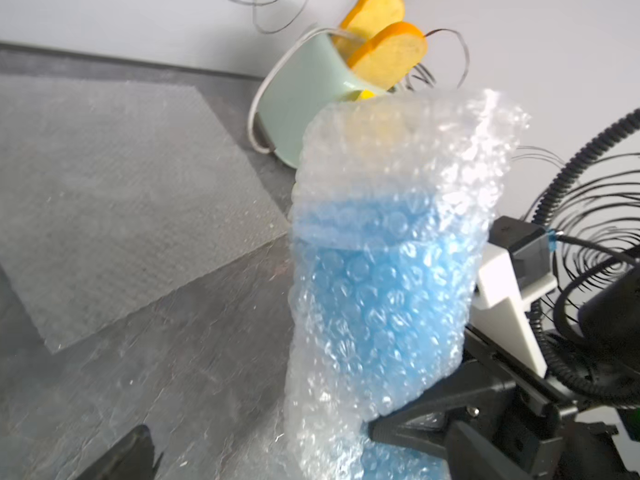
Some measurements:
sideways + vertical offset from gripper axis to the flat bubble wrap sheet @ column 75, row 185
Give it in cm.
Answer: 21.0 cm to the left; 1.4 cm up
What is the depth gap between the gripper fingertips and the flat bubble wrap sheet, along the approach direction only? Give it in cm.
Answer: 22.5 cm
